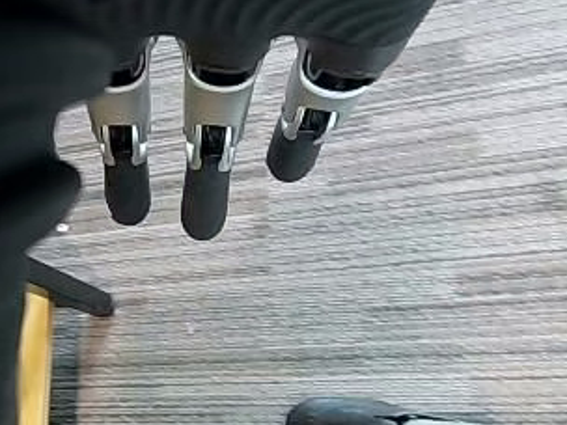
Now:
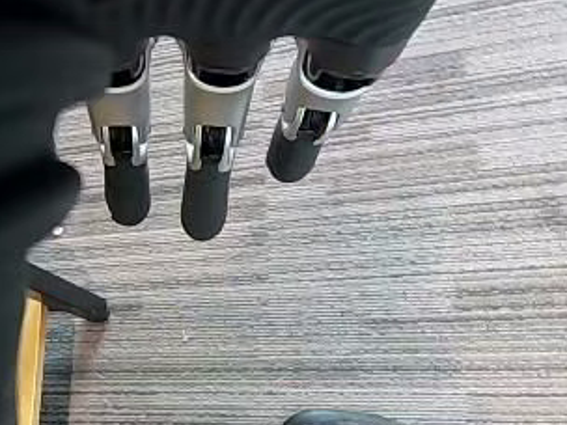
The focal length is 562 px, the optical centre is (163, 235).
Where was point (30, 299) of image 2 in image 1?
[35, 296]
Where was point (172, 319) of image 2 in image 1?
[177, 313]
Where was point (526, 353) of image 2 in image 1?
[528, 336]
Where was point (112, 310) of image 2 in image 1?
[118, 305]
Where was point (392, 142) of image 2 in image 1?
[393, 132]
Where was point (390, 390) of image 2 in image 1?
[394, 376]
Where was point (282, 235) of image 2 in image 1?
[284, 227]
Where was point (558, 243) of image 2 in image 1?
[559, 227]
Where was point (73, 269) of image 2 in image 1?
[79, 265]
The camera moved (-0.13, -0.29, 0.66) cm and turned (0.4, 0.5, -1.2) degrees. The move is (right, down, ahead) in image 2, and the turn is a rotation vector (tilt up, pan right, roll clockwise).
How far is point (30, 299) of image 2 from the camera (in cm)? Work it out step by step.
In image 1: (35, 296)
Lens distortion: small
With the camera's turn undone = (35, 296) rotated by (-0.4, -0.5, 1.2) degrees = (28, 297)
Disparity in x = 28 - 30 = -2 px, too small to triangulate
Estimated depth ~ 52.9 cm
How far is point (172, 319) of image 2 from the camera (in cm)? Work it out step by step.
In image 1: (177, 313)
Lens distortion: small
With the camera's turn undone = (177, 313) rotated by (-0.4, -0.5, 1.2) degrees = (170, 317)
Disparity in x = 170 - 172 = -2 px, too small to triangulate
Estimated depth ~ 60.2 cm
